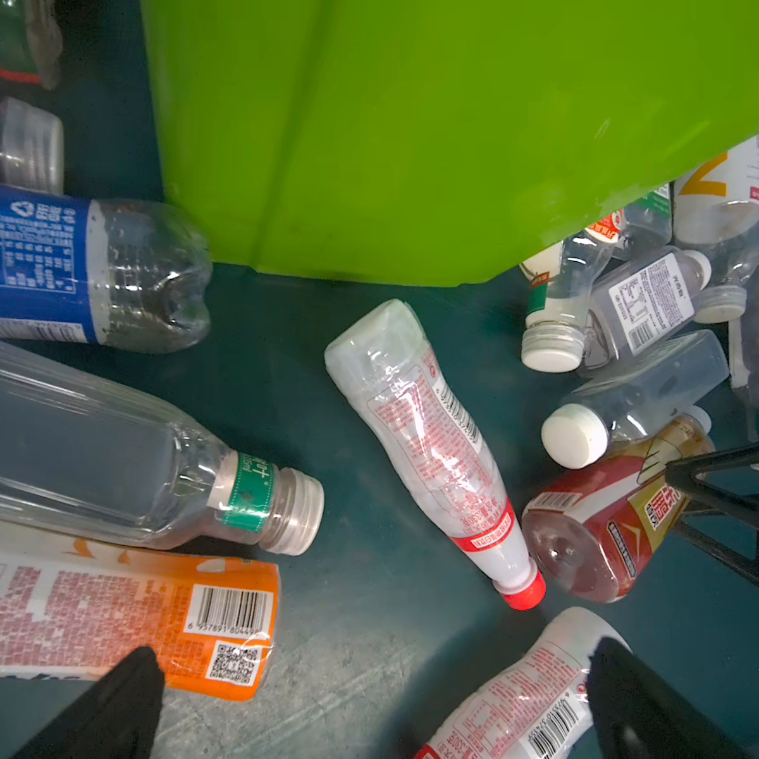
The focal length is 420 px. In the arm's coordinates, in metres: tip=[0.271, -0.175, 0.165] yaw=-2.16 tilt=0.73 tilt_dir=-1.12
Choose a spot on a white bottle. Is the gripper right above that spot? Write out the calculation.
White bottle: at (382, 365)
Spot straight below the gripper: (267, 569)
Error right in the image ≈ 0.050 m
Error up in the image ≈ 0.089 m
Image right, in the arm's axes = (cos(yaw), sin(yaw)) = (cos(-2.16), sin(-2.16)) = (-0.556, -0.831)
Image up, in the arm's axes = (-sin(yaw), cos(yaw)) = (0.831, -0.556)
Move = error right * image right + error up * image up = 0.050 * (-0.556, -0.831) + 0.089 * (0.831, -0.556) = (0.046, -0.091) m
Target = tip + move = (0.271, -0.175) + (0.046, -0.091) = (0.317, -0.266) m
Length of the move = sqrt(0.046^2 + (-0.091)^2) = 0.102 m
Lined up (within 0.02 m)? 0.102 >= 0.02, so no
